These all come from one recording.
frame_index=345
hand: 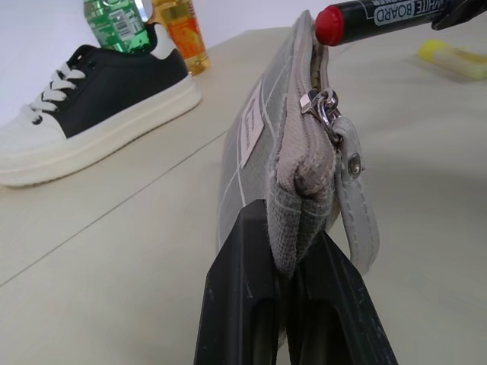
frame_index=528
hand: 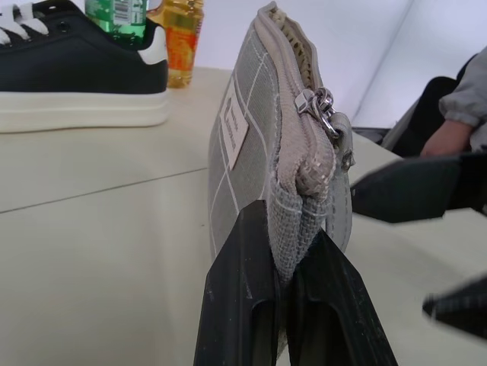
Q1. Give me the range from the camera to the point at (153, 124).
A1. roughly 36.1 centimetres

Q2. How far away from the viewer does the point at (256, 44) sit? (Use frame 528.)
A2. roughly 14.7 centimetres

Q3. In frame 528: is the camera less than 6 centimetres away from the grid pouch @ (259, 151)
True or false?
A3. false

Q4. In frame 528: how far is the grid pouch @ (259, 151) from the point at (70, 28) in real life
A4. roughly 25.3 centimetres

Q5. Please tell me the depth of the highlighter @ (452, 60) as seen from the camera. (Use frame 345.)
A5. roughly 31.9 centimetres

